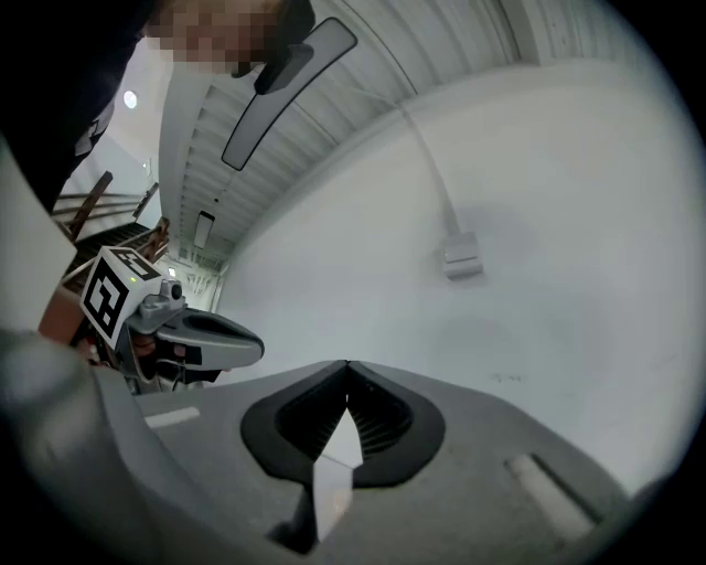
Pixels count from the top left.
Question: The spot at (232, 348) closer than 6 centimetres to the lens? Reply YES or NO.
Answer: NO

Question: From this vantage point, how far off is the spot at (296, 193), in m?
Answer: I'd estimate 1.269 metres.

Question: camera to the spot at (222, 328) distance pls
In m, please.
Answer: Around 0.145 metres.

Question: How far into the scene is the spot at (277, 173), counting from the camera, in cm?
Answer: Estimated at 140.5 centimetres.

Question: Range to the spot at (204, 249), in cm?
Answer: I'd estimate 254.1 centimetres.

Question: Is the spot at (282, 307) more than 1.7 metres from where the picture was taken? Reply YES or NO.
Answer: NO

